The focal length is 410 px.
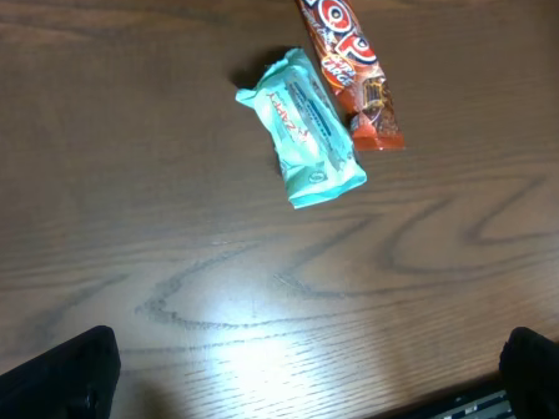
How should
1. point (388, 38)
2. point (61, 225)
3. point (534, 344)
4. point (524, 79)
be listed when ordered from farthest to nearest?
1. point (524, 79)
2. point (388, 38)
3. point (61, 225)
4. point (534, 344)

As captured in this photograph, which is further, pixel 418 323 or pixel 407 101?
pixel 418 323

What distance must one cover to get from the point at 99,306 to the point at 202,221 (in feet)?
0.348

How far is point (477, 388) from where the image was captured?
0.415 metres

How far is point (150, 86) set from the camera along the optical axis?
12.75 inches

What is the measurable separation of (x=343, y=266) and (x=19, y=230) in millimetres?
264

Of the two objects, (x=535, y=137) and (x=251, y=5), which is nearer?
(x=251, y=5)

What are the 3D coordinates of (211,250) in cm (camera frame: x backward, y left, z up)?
(-34.8, 5.7, -3.4)

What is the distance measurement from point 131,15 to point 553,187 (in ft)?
1.422

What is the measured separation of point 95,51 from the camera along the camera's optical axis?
0.314 meters

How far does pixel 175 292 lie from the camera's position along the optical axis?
34.7cm

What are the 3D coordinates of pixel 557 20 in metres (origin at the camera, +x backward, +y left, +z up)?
(-0.388, -0.282, 0.193)

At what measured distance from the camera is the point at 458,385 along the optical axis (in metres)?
0.414

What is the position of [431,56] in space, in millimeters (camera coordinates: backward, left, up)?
(-366, -141, 142)

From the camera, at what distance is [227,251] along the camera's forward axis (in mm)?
351

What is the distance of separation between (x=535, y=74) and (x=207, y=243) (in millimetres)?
363

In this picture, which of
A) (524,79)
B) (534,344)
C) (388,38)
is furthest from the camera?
(524,79)

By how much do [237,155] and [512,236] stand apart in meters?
0.294

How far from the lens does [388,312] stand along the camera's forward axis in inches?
15.26

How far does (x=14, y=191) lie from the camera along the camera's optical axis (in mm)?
315

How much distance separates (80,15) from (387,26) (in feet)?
0.818

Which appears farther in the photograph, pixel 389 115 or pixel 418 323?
pixel 418 323

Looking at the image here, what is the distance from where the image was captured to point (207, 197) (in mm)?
342
